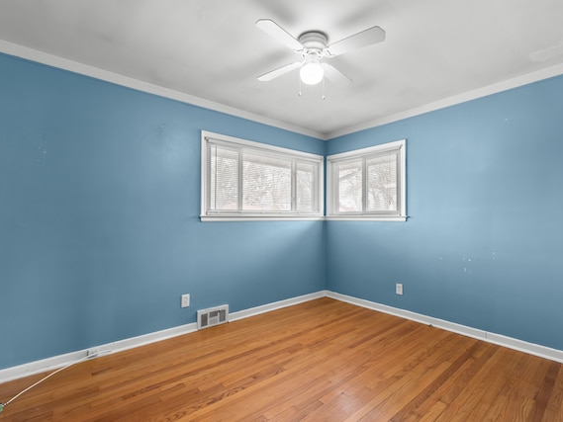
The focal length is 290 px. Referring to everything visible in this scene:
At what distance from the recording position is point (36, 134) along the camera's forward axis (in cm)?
236

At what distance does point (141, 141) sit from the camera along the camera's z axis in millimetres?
2852

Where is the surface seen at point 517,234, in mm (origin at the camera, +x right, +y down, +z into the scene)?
(2217, 221, 2611)

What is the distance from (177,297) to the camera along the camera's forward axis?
303 cm

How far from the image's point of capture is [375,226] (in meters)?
3.81

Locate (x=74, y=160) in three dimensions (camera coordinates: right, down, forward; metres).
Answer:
(-1.75, -0.43, 2.51)

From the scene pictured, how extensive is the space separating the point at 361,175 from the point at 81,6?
3370 millimetres

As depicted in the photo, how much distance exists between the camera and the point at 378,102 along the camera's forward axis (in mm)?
3254

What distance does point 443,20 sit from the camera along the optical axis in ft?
6.13

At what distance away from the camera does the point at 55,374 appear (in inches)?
90.1

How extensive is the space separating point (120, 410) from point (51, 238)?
4.76ft

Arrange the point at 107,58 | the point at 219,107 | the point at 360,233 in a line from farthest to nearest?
the point at 360,233
the point at 219,107
the point at 107,58

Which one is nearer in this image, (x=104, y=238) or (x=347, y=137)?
(x=104, y=238)

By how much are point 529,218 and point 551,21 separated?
5.18 ft

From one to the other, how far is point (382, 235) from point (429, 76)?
1924 millimetres

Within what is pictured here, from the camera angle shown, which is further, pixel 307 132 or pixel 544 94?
pixel 307 132

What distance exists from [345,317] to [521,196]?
87.7 inches

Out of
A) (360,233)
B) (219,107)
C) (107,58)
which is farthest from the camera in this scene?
(360,233)

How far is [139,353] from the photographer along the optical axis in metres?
2.63

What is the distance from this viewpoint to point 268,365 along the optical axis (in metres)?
2.39

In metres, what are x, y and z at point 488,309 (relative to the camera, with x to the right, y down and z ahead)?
(2.06, 0.98, 2.79)

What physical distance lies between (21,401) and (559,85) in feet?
15.6

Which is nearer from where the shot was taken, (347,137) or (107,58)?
(107,58)
